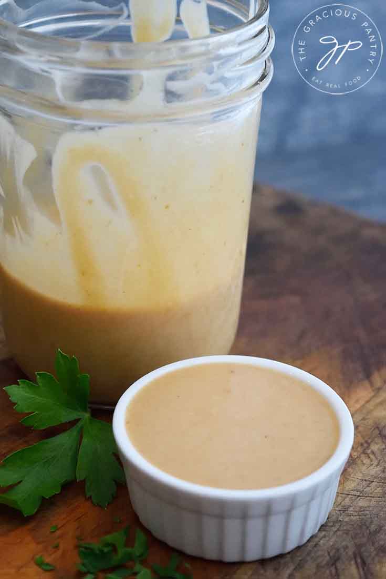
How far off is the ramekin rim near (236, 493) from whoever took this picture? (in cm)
36.2 cm
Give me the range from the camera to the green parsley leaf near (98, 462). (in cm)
39.6 cm
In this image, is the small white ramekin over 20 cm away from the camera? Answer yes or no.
yes
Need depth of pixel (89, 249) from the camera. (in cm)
40.5 cm
